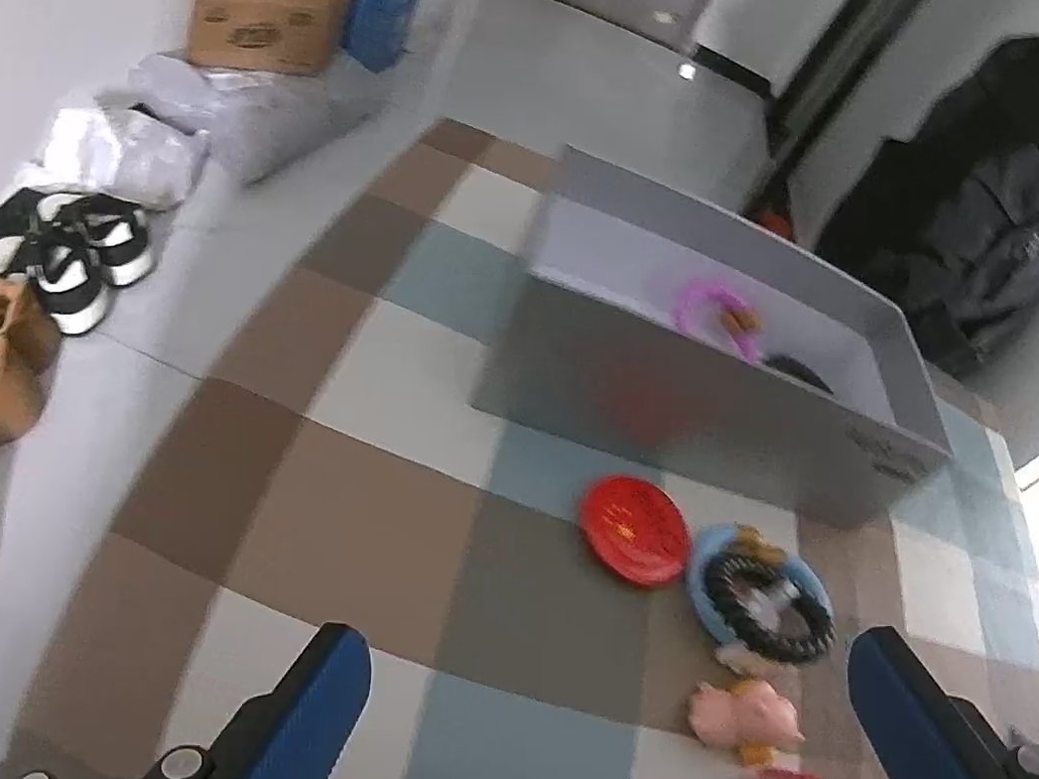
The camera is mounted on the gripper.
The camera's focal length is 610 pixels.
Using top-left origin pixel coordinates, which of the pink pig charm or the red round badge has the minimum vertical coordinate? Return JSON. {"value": "the red round badge"}
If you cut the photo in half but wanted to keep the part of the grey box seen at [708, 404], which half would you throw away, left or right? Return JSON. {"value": "left"}
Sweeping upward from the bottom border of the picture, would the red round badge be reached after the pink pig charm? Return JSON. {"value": "yes"}
